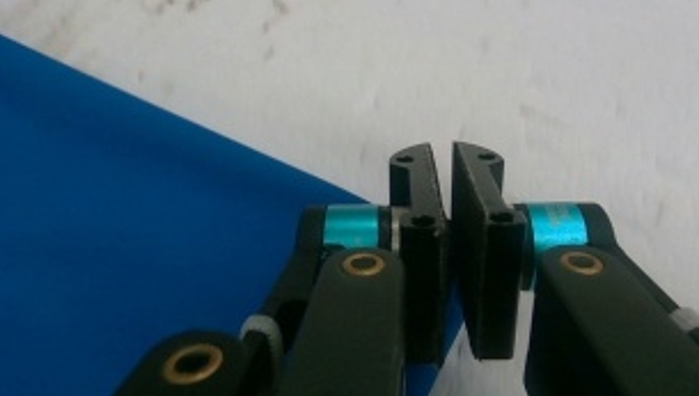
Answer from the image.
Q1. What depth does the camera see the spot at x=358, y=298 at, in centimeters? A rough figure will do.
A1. 7 centimeters.

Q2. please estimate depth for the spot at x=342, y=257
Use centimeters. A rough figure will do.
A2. 8 centimeters.

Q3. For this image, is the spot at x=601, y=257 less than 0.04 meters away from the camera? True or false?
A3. False.

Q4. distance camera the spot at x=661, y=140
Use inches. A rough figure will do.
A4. 5 inches.

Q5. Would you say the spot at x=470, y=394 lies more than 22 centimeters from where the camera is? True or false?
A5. False.

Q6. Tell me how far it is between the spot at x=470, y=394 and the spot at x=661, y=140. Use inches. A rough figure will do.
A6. 3 inches.

